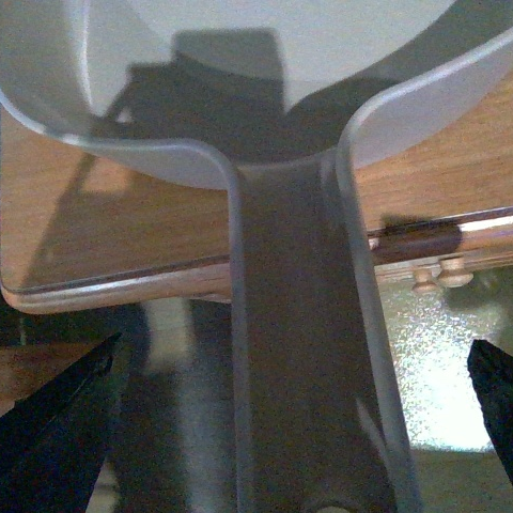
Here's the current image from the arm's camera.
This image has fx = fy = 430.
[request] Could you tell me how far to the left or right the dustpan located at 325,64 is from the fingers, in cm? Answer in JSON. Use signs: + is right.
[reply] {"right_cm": 1.9}
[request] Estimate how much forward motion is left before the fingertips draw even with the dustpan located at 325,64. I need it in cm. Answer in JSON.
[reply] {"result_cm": 11.6}
